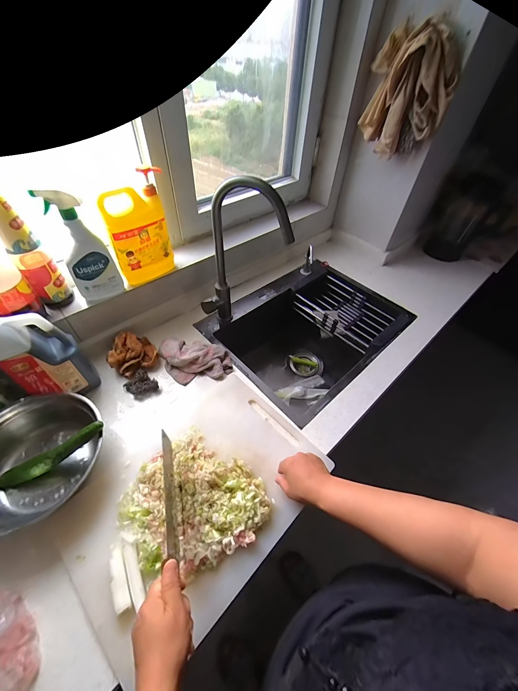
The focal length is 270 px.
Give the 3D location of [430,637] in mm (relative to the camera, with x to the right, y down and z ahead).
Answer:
(116, 197, 185)

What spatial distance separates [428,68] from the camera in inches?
28.82

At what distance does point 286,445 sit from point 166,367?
1.249 ft

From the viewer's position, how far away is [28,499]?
53.3 cm

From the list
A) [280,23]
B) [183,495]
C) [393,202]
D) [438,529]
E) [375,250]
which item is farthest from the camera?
[280,23]

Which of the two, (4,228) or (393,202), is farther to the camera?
(393,202)

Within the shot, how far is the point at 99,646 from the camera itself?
0.408 metres

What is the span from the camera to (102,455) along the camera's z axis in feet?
1.957

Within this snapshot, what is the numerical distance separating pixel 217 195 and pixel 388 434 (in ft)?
5.221

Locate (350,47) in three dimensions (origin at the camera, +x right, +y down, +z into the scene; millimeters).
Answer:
(287, -933, 857)

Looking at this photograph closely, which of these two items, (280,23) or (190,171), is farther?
(280,23)

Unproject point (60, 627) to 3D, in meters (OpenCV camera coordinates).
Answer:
(-0.306, 0.434, 0.420)

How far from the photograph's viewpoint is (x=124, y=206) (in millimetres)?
632

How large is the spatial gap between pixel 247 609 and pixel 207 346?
1470 millimetres

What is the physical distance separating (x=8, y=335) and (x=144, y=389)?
10.95 inches

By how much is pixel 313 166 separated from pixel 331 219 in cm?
23.8

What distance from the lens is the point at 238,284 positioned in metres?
1.178

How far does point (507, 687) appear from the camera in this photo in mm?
148

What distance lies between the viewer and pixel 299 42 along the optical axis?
867 mm

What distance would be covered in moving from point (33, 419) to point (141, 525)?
0.296 metres

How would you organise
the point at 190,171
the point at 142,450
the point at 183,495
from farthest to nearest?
the point at 190,171 → the point at 142,450 → the point at 183,495

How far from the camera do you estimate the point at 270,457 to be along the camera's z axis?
0.605 m

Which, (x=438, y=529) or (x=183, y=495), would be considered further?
(x=183, y=495)
